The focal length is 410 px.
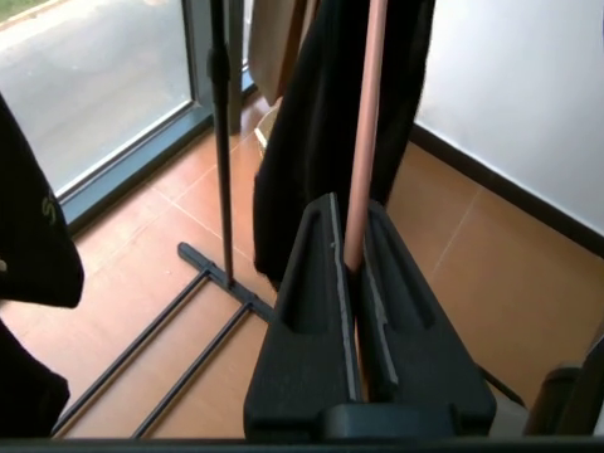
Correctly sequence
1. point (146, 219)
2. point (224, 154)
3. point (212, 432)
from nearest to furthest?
point (224, 154), point (212, 432), point (146, 219)

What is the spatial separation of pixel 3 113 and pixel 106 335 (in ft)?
2.648

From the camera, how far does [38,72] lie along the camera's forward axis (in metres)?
1.020

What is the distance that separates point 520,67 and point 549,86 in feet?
0.320

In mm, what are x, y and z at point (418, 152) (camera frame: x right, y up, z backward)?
(452, 287, -1572)

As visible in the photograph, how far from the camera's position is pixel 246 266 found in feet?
4.081

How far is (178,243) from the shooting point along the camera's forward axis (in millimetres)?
1257

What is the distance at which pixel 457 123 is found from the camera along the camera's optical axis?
1.409m

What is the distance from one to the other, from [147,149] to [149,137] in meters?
0.051

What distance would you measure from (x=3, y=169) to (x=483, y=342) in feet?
4.036

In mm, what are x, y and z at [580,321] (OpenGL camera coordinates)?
(901, -307, -1282)

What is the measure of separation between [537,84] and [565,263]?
635 millimetres

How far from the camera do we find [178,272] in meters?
1.210

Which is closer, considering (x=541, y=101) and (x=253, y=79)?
(x=541, y=101)

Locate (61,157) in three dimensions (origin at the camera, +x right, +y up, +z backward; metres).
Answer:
(-0.720, 0.206, -1.235)

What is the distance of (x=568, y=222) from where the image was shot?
4.573 feet

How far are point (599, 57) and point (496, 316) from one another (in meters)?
0.774

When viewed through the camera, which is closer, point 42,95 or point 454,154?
point 42,95

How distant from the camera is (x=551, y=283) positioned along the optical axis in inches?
52.81

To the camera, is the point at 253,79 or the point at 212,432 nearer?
the point at 212,432

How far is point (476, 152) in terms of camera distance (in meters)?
1.445

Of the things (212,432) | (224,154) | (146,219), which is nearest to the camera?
(224,154)

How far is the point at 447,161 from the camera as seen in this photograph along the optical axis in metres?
1.537
